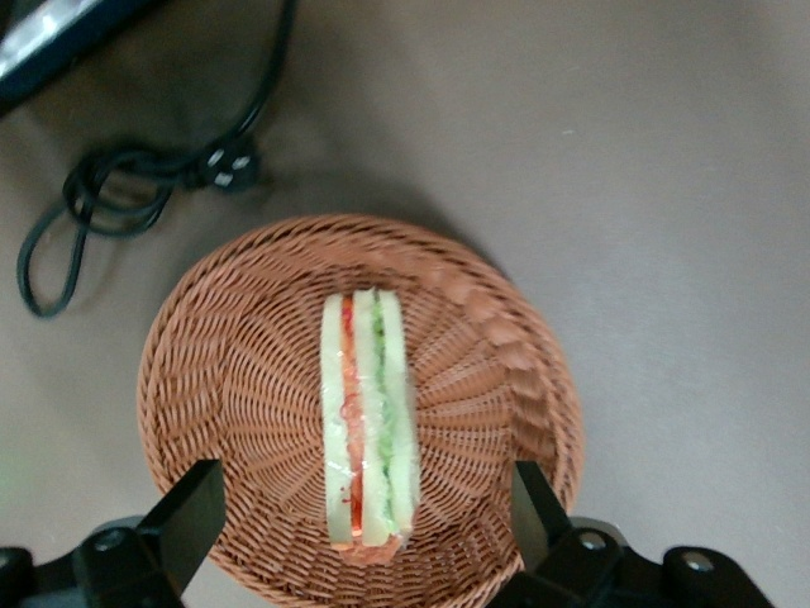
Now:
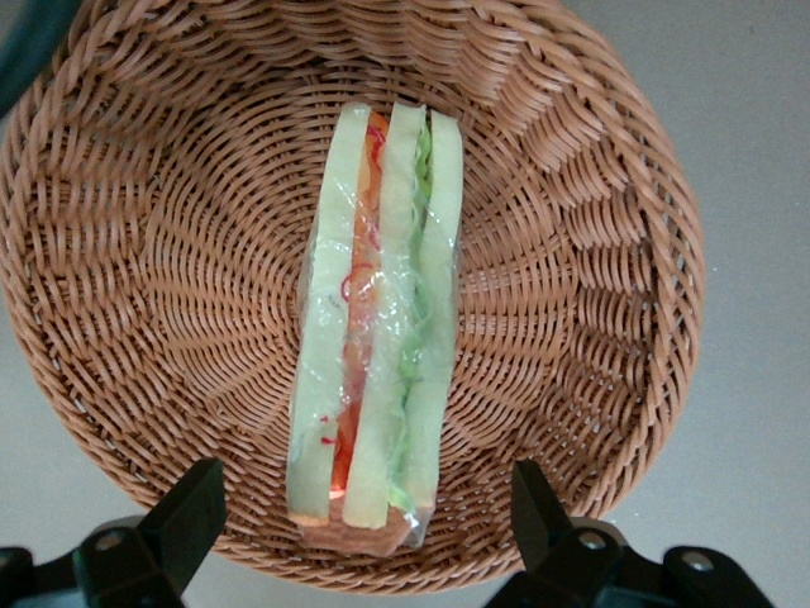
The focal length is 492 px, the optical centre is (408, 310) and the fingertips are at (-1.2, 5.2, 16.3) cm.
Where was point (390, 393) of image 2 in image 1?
[376, 466]
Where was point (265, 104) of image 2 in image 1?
[282, 304]
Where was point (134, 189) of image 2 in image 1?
[212, 370]
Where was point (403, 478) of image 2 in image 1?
[391, 514]
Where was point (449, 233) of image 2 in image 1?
[399, 365]
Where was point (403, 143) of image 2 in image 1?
[363, 315]
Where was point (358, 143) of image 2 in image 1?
[337, 322]
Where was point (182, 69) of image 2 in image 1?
[232, 298]
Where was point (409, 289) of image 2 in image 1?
[379, 404]
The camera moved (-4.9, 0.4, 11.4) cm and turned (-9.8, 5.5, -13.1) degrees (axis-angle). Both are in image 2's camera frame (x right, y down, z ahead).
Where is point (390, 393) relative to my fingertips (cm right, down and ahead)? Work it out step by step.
Same point in image 1: (376, 466)
Lens distortion: small
With the camera's turn undone = (376, 466) rotated by (9.8, -5.5, 13.1) degrees = (306, 363)
Disparity in x = 306 − 390 = -84 px
Pixels from centre = 306 − 408 = -102 px
Depth = (focal length × move right − pixels from centre × move ahead) ÷ disparity = (492 × (-4.9) − (-102) × 11.4) ÷ (-84) = (-2410.8 − (-1162.8)) ÷ (-84) = -1248 ÷ (-84) = 14.9 cm
Right of the camera = (x − centre x) × depth ÷ focal length = (390 − 408) × 14.9 ÷ 492 = -0.5 cm
Down from the camera = (y − centre y) × depth ÷ focal length = (393 − 310) × 14.9 ÷ 492 = 2.5 cm
Offset = (right, down, depth) − fingertips = (-0.5, 2.5, 14.9) − (-1.2, 5.2, 16.3) = (0.7, -2.7, -1.4) cm
Would closing now pinch that exact spot? no
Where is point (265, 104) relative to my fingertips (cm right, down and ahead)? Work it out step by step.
Same point in image 1: (282, 304)
Lens distortion: small
With the camera's turn undone = (282, 304) rotated by (9.8, -5.5, 13.1) degrees = (242, 182)
Disparity in y = 182 − 104 = 78 px
Pixels from centre = 182 − 310 = -128 px
Depth = (focal length × move down − pixels from centre × move ahead) ÷ disparity = (492 × 0.4 − (-128) × 11.4) ÷ 78 = (196.8 − (-1459.2)) ÷ 78 = 1656 ÷ 78 = 21.2 cm
Right of the camera = (x − centre x) × depth ÷ focal length = (265 − 408) × 21.2 ÷ 492 = -6.2 cm
Down from the camera = (y − centre y) × depth ÷ focal length = (104 − 310) × 21.2 ÷ 492 = -8.9 cm
Offset = (right, down, depth) − fingertips = (-6.2, -8.9, 21.2) − (-1.2, 5.2, 16.3) = (-5.0, -14.1, 4.9) cm
Would closing now pinch that exact spot? no
